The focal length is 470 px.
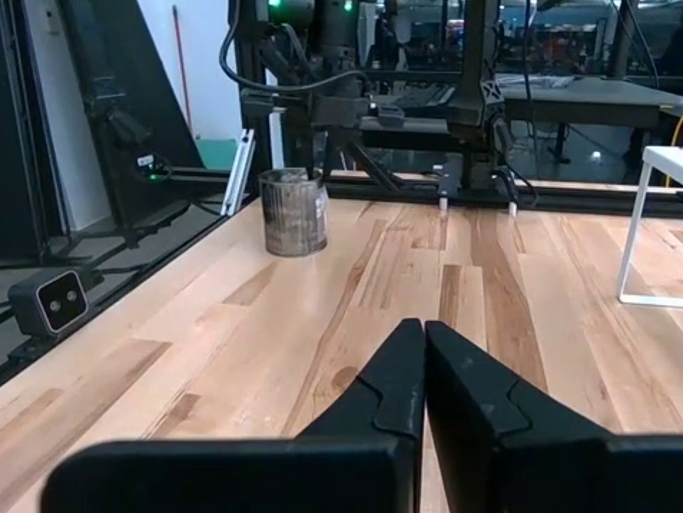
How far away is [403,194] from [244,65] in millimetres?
308

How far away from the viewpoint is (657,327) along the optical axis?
1.323 ft

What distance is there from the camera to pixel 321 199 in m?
0.566

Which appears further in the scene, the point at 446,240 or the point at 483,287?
the point at 446,240

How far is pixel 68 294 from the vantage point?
426 millimetres

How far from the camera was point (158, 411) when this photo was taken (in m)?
0.335

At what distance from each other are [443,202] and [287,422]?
1.615 feet

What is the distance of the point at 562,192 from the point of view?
2.468 feet

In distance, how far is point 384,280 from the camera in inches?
20.00

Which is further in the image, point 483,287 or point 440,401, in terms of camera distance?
point 483,287

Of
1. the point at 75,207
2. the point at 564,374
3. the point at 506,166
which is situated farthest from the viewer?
the point at 75,207

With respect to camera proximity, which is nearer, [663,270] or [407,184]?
[663,270]

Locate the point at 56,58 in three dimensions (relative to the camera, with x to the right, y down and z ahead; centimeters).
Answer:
(-156.6, -109.8, 272.8)

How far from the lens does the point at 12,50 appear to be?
2.408 m

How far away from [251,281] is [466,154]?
40.5 cm

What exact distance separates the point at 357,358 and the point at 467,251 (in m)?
0.254

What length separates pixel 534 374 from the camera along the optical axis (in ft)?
1.156

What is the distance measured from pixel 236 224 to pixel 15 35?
2455 mm

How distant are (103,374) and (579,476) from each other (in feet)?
1.318

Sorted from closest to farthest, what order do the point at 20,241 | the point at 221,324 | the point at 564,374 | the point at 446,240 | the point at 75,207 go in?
the point at 564,374 < the point at 221,324 < the point at 446,240 < the point at 20,241 < the point at 75,207

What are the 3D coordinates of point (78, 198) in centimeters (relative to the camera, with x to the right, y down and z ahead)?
(-158.7, -35.2, 298.1)

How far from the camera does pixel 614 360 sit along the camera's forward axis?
1.190ft

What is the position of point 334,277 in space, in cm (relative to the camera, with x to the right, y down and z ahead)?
(-0.6, 2.3, 51.9)
